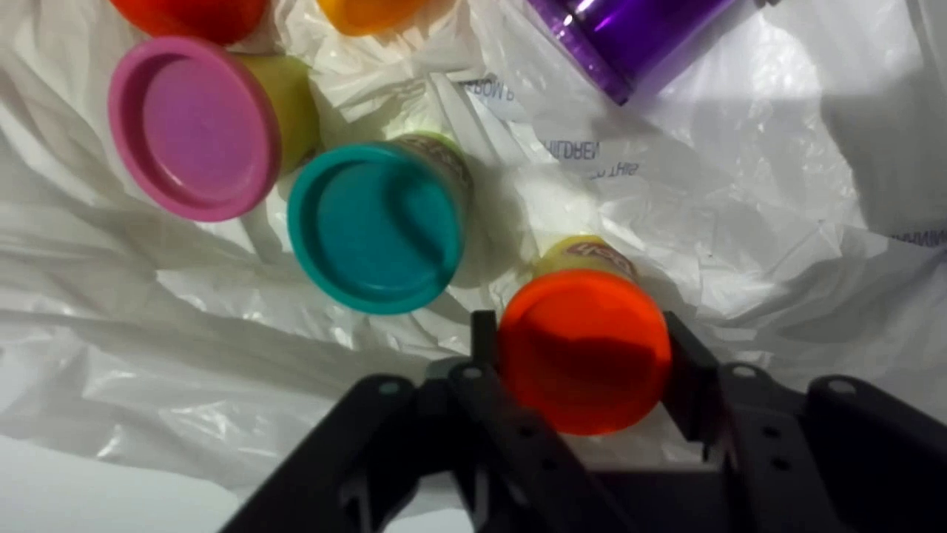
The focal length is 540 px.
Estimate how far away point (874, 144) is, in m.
0.164
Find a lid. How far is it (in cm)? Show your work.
Position in the image: (584, 355)
Endpoints: (577, 269), (593, 435)
Size in pixels = sqrt((593 - 577)^2 + (435 - 269)^2) = 167 px
Actual size ≈ 4.5 cm
Depth = focal length * actual size / size in pixels = 540 * 4.5 / 167 = 14.6 cm
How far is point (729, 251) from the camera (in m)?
0.179
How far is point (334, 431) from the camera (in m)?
0.102
